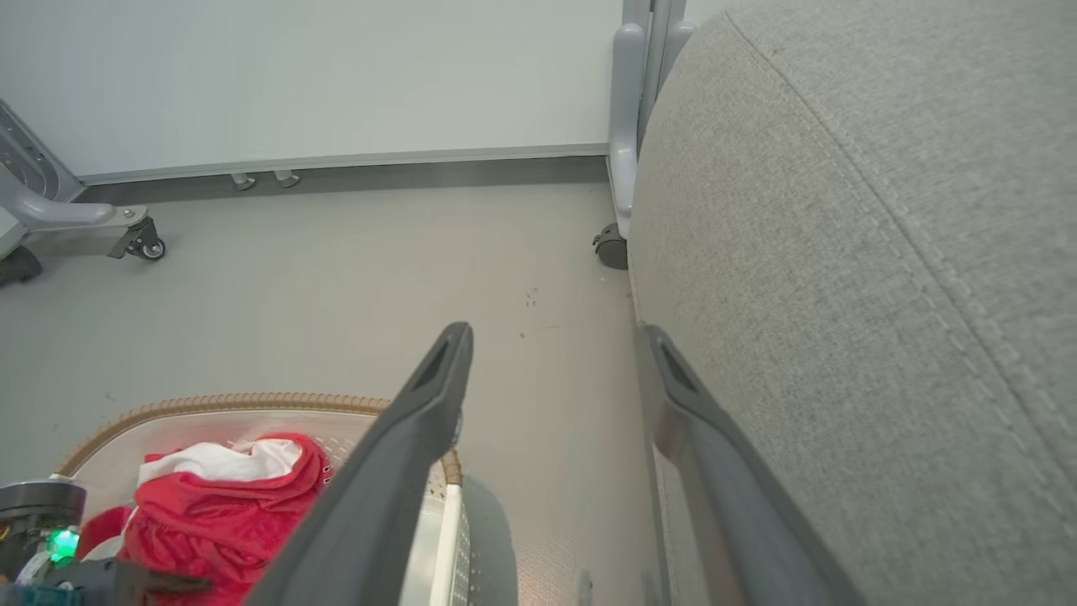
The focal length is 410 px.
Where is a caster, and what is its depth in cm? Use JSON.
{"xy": [610, 248], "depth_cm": 55.2}
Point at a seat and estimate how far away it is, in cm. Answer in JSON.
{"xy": [840, 252], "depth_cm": 13.5}
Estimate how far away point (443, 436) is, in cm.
8.7
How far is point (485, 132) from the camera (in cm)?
62.5
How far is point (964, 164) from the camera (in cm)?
12.2
